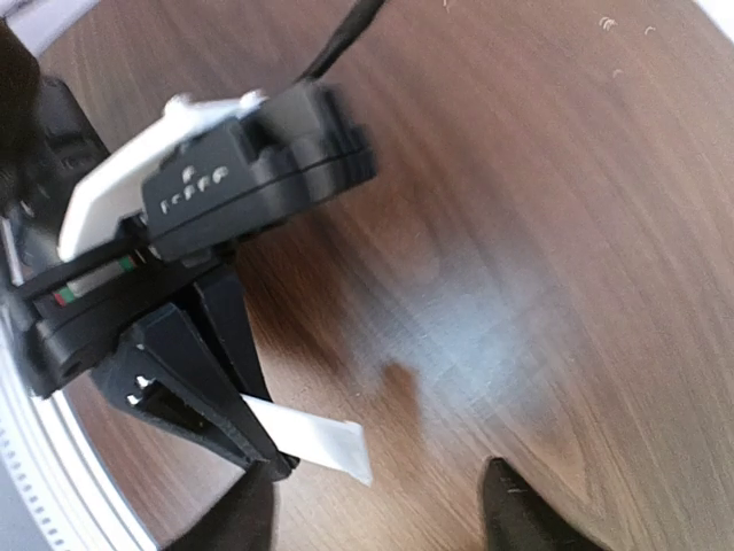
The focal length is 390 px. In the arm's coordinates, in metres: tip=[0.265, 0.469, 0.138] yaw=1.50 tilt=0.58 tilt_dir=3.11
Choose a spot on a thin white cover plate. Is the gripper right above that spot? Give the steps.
Thin white cover plate: at (321, 439)
Where the gripper would land: (385, 404)
Error right in the image ≈ -0.018 m
Error up in the image ≈ 0.006 m (measured parallel to the ground, though from here the point appears below the landing spot)
Image right, in the arm's axes = (cos(yaw), sin(yaw)) = (cos(1.50), sin(1.50)) = (0.071, 0.997)
Image up, in the arm's axes = (-sin(yaw), cos(yaw)) = (-0.997, 0.071)
Move = error right × image right + error up × image up = -0.018 × (0.071, 0.997) + 0.006 × (-0.997, 0.071) = (-0.007, -0.018) m
Target = tip + move = (0.265, 0.469) + (-0.007, -0.018) = (0.258, 0.451) m
Distance to move = √((-0.007)² + (-0.018)²) = 0.019 m
Lined up (within 0.02 m)? 0.019 < 0.02, so yes
